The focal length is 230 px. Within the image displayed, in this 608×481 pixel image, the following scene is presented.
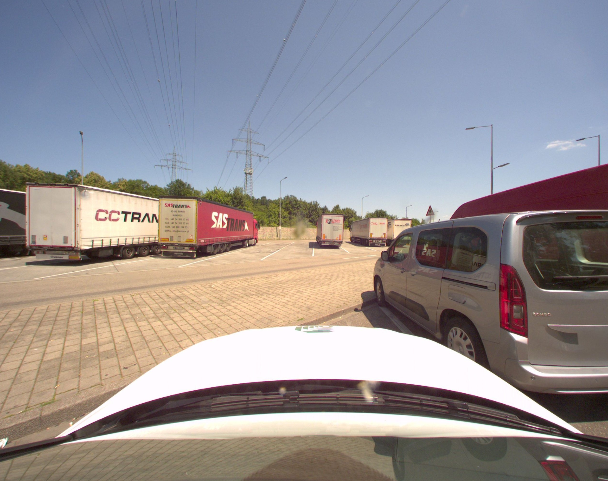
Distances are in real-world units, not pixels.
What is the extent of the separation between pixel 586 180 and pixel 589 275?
101 inches

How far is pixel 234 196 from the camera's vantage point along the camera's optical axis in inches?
1783

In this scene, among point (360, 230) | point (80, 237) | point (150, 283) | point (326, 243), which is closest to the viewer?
point (150, 283)

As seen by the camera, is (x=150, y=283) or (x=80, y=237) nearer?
(x=150, y=283)

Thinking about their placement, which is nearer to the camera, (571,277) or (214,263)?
(571,277)

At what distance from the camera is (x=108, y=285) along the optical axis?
772cm

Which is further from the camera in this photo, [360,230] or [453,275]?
[360,230]

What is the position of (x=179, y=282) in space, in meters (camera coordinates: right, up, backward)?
(-4.18, -1.38, -7.98)

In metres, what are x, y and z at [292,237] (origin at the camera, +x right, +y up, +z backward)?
(-2.39, 0.65, -51.48)

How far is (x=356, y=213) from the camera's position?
73.8 meters

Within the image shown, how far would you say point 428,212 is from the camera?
16.8 m

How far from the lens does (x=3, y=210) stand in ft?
45.9

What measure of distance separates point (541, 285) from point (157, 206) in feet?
57.3

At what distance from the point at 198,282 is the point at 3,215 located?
1542cm

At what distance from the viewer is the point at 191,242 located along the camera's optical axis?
15.4 m

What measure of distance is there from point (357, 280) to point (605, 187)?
548cm

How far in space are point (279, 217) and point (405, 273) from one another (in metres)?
50.3

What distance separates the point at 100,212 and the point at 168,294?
10.8m

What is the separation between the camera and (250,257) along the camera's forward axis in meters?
17.5

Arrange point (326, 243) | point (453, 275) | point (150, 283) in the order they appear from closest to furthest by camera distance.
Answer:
point (453, 275) → point (150, 283) → point (326, 243)

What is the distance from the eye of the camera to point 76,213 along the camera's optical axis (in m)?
11.8

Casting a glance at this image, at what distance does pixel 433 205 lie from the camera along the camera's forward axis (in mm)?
16456

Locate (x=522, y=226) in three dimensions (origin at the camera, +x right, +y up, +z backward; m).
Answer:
(2.05, 0.13, -2.12)
